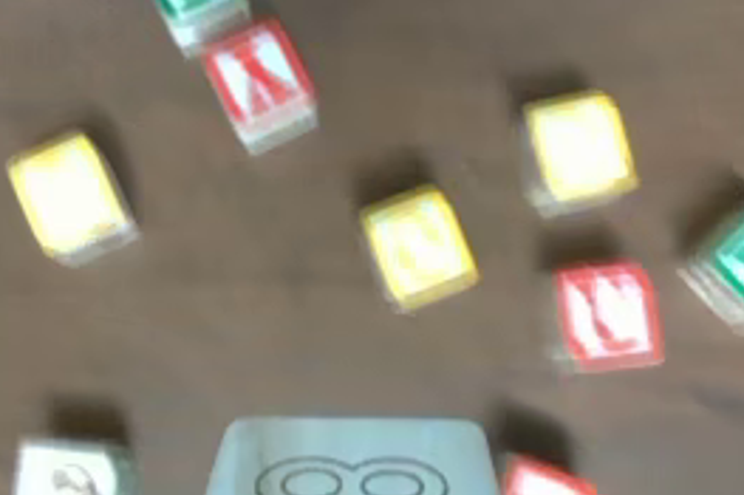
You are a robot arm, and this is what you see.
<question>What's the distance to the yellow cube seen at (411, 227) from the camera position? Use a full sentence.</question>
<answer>The yellow cube seen at (411, 227) sits 322 millimeters from the camera.</answer>
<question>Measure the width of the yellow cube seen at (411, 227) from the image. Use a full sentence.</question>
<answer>The yellow cube seen at (411, 227) is roughly 31 millimeters across.</answer>
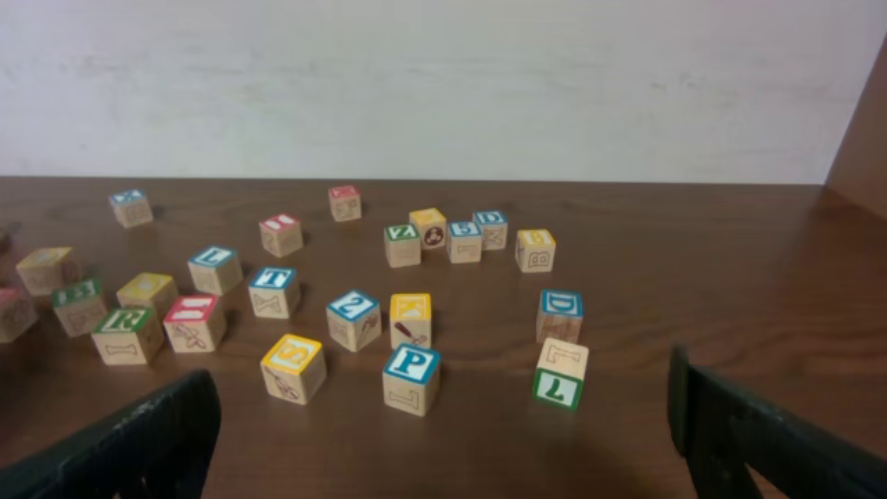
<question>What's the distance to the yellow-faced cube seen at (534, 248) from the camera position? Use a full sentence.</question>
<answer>The yellow-faced cube seen at (534, 248) sits 425 millimeters from the camera.</answer>
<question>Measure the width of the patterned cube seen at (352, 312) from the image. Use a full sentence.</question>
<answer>The patterned cube seen at (352, 312) is roughly 43 millimeters across.</answer>
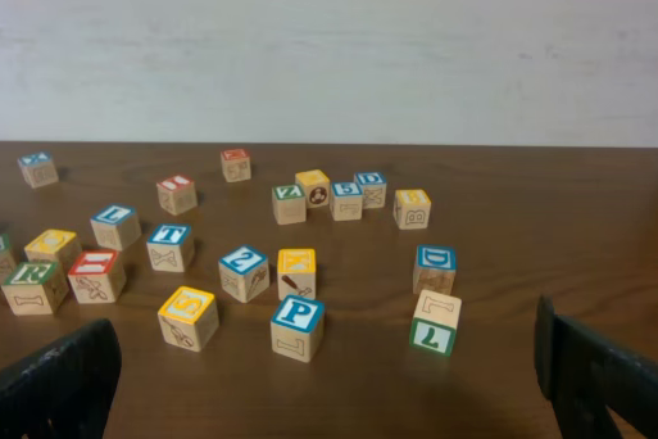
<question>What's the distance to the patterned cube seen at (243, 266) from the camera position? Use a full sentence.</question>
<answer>The patterned cube seen at (243, 266) sits 333 millimeters from the camera.</answer>
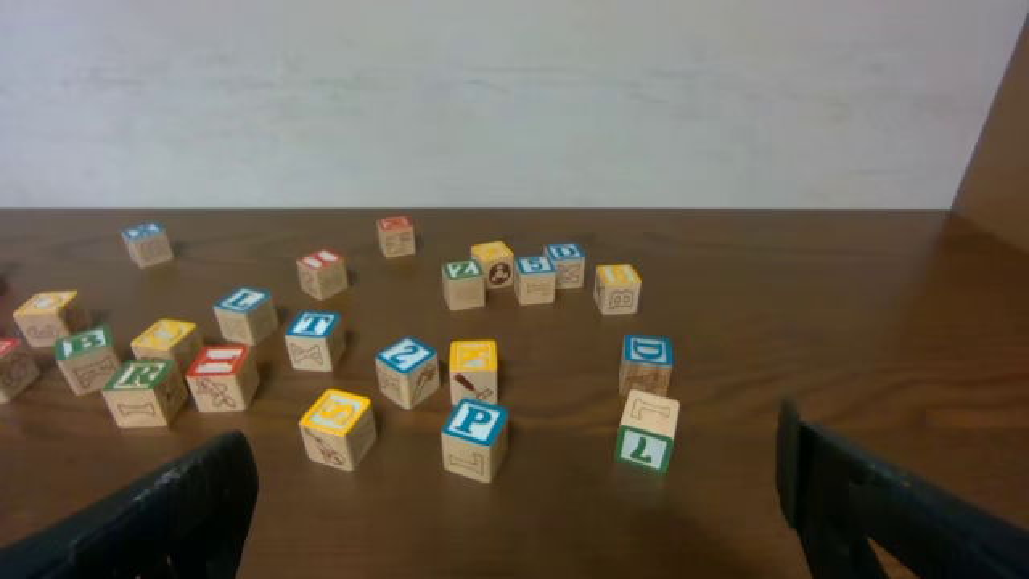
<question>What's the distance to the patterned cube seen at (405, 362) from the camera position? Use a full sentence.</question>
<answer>The patterned cube seen at (405, 362) sits 333 millimeters from the camera.</answer>
